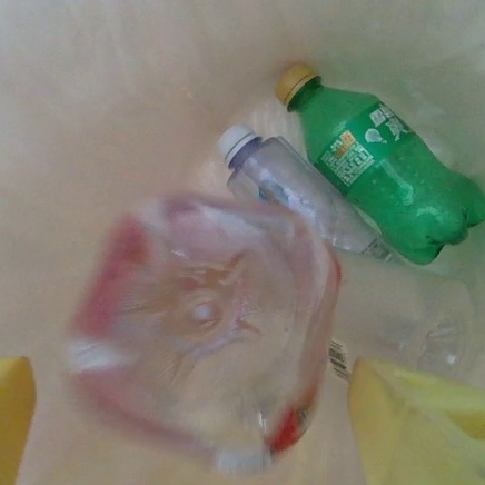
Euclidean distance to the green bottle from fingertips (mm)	233
